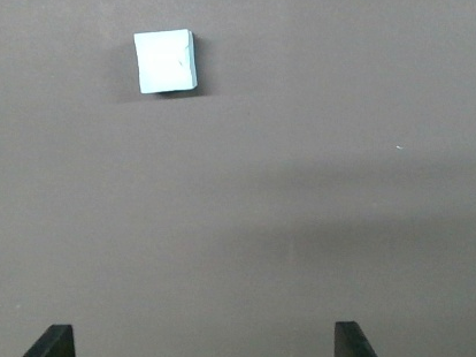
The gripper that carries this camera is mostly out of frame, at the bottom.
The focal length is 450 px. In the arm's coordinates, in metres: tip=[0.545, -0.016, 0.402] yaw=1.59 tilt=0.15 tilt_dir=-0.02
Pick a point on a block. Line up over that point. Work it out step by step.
Block: pixel (166, 57)
Spot straight below the gripper: (227, 157)
Error right in the image ≈ -0.062 m
Error up in the image ≈ 0.121 m
Image right, in the arm's axes = (cos(yaw), sin(yaw)) = (cos(1.59), sin(1.59)) = (-0.019, 1.000)
Image up, in the arm's axes = (-sin(yaw), cos(yaw)) = (-1.000, -0.019)
Move = error right × image right + error up × image up = -0.062 × (-0.019, 1.000) + 0.121 × (-1.000, -0.019) = (-0.120, -0.064) m
Target = tip + move = (0.545, -0.016) + (-0.120, -0.064) = (0.425, -0.080) m
Length of the move = √((-0.120)² + (-0.064)²) = 0.136 m
Lined up to begin with (within 0.02 m)? 0.136 ≥ 0.02, so no
